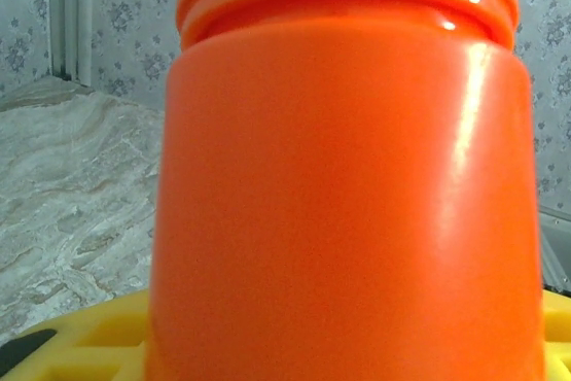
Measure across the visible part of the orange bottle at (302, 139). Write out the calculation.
Real size ≈ 5.4 cm
Edge pixels: (164, 139), (531, 139)
Apparent size = 531 - 164 = 367 px
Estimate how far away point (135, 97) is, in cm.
68.9
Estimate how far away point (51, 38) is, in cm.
61.2
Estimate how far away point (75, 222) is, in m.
0.399
